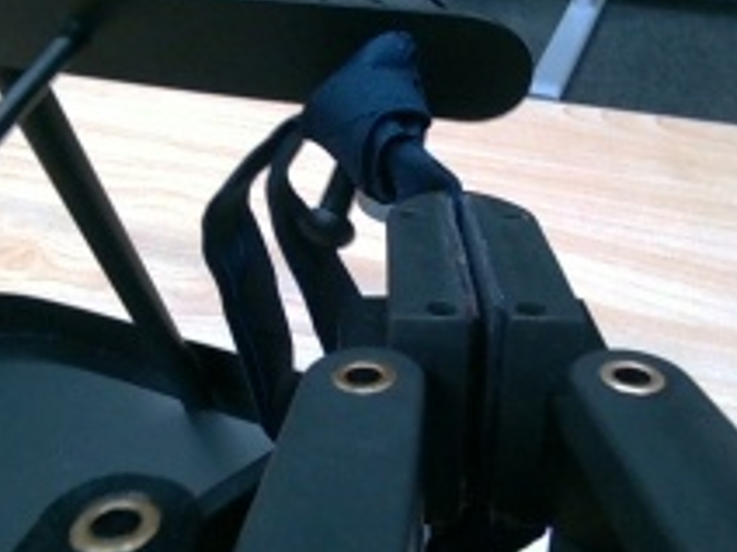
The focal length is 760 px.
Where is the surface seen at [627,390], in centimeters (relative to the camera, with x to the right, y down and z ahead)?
(2.4, 1.1, 7.0)

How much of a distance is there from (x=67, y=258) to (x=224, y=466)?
0.15 metres

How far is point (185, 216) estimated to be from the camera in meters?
0.38

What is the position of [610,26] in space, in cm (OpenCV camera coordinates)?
(48.8, -50.6, 148.3)

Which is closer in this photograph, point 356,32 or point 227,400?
point 356,32

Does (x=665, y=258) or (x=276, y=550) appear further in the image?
(x=665, y=258)

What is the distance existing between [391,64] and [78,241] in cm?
30.5

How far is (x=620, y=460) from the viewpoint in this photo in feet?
0.20

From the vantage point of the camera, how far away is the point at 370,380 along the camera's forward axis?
75 mm

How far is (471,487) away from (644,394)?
26 millimetres

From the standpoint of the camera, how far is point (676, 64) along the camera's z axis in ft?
4.52

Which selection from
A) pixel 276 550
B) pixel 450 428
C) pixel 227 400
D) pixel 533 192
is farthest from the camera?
pixel 533 192

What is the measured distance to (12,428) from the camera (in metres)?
0.31

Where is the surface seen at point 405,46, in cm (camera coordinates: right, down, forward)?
(0.6, -3.6, 11.6)

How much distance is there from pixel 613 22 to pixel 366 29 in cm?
153.1

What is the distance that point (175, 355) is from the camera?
27.1 cm

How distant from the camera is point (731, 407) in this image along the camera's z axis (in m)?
0.28

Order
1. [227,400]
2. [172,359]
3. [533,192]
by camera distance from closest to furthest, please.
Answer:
[172,359], [227,400], [533,192]

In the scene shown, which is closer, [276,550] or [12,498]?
[276,550]

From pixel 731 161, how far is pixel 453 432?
12.88 inches

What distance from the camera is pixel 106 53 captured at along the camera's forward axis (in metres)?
0.15

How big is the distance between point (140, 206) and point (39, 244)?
52 mm

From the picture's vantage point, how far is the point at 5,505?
0.942 feet
